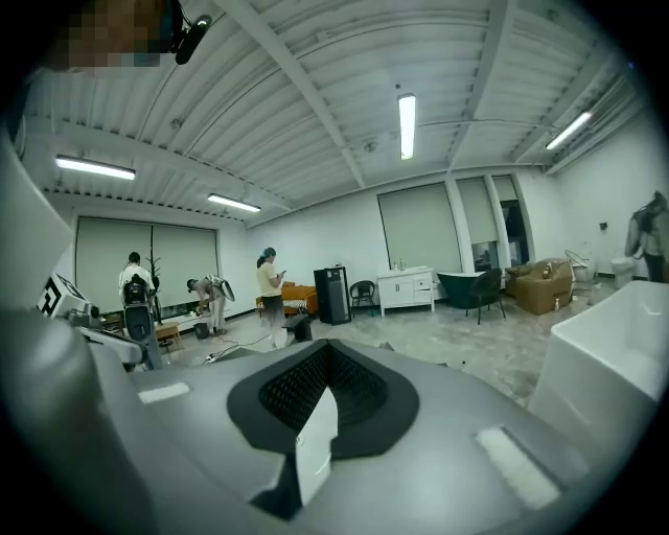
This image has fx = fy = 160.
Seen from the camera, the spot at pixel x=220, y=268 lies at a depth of 3.81 m.
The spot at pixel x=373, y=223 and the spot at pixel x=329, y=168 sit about 1.45 m from each other.
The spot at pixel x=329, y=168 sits 2.63 m from the camera.
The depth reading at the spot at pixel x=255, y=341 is 2.33 m.
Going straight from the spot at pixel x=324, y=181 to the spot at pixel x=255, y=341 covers 3.30 m.
